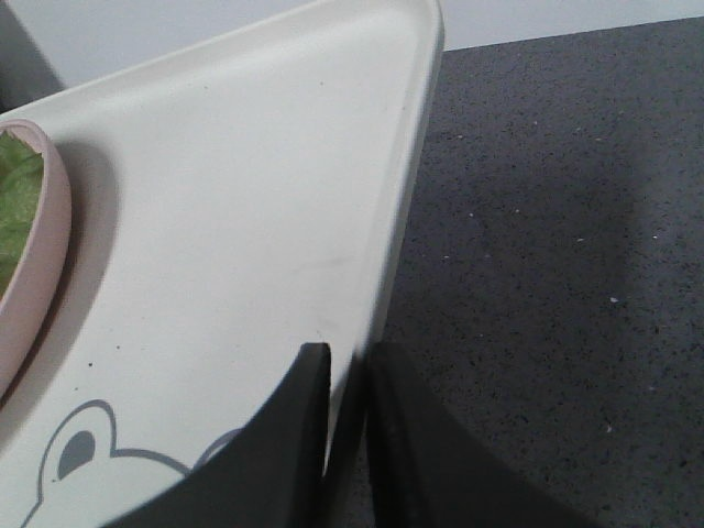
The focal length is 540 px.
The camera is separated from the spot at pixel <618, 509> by 0.226 m.
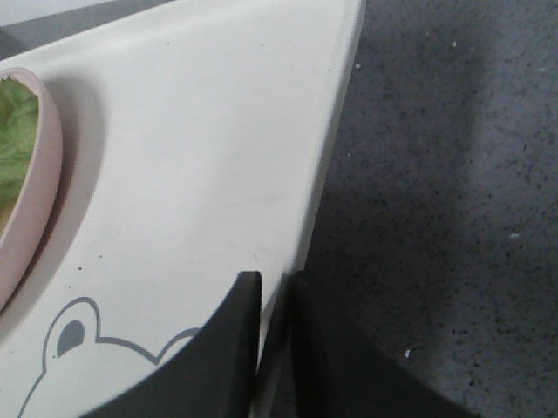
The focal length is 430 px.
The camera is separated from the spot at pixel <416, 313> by 0.182 m.
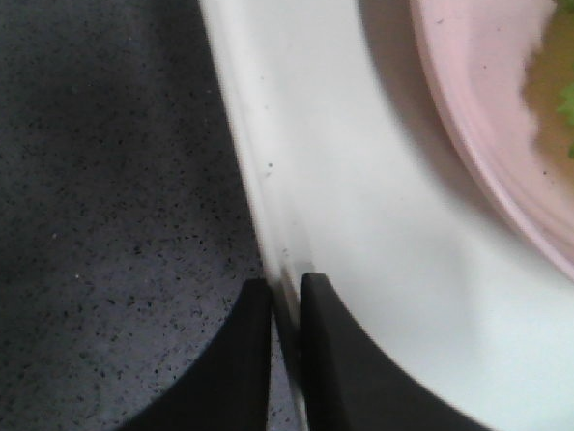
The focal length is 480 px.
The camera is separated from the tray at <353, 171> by 0.139 m.
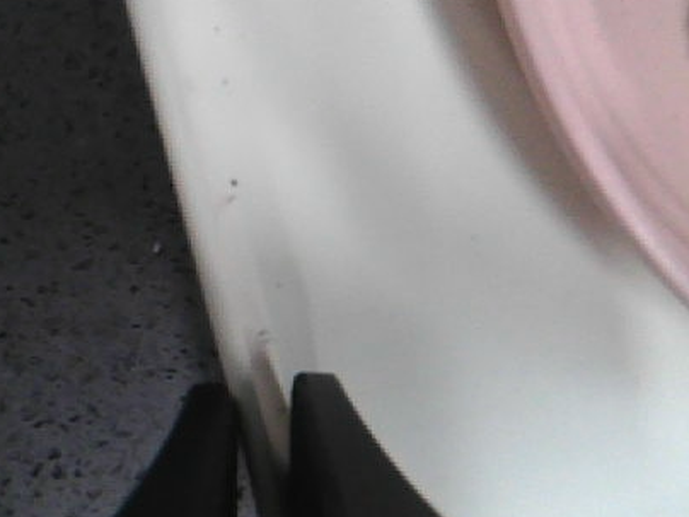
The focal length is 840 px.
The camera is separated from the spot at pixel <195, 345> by 0.144 m.
